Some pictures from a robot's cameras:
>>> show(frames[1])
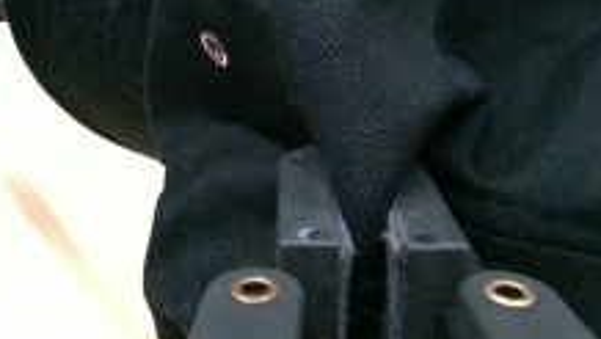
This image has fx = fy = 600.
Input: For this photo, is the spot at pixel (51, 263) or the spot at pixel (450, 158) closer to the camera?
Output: The spot at pixel (450, 158).
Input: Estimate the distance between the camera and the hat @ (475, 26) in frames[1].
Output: 0.097 meters.
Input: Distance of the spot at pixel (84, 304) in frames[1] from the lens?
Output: 0.286 meters.
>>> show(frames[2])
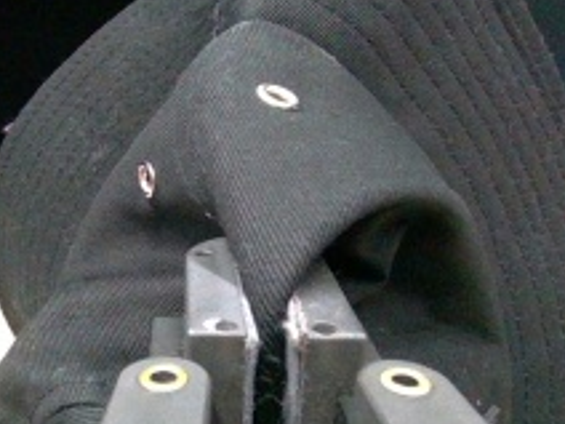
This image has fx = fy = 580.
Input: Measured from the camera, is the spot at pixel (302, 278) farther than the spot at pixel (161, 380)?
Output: Yes.
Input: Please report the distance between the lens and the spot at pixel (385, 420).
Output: 0.066 meters.
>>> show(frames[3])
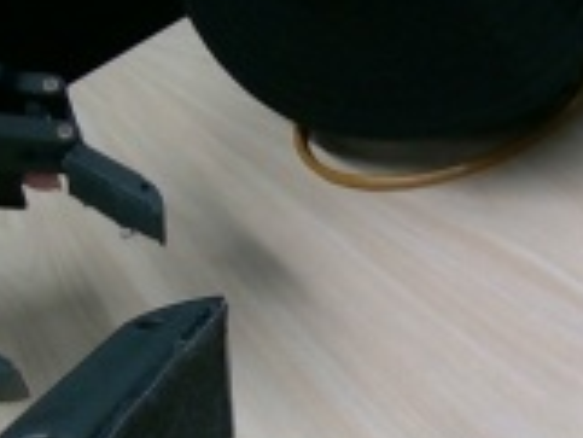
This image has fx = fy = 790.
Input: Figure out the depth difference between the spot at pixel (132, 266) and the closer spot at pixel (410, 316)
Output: 0.111 meters.
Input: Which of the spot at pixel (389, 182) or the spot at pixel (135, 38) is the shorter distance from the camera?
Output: The spot at pixel (389, 182).
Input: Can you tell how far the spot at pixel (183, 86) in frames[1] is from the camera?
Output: 0.125 meters.
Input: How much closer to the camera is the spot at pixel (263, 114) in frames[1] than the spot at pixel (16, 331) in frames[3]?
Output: 0.290 meters.
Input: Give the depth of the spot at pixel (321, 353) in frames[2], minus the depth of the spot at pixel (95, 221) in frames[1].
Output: -0.260 meters.
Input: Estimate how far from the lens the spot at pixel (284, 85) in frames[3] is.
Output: 0.357 meters.
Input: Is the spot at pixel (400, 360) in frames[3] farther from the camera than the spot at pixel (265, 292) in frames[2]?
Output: Yes.
